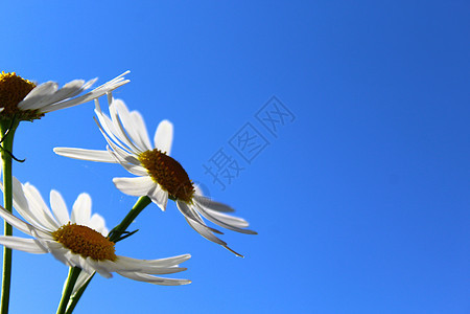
* **greater longest dimension the white petal @ (89, 94) vs the partially visible daisy @ (155, 171):** The partially visible daisy
* **the curved petal @ (153, 278) real-world length:** 0.6 inches
* **the yellow pollen disc @ (85, 242) len:** 0.5 inches
* **the partially visible daisy @ (155, 171) distance to camera:** 7.2 inches
* **depth reading for the curved petal @ (153, 278):** 6.1 inches
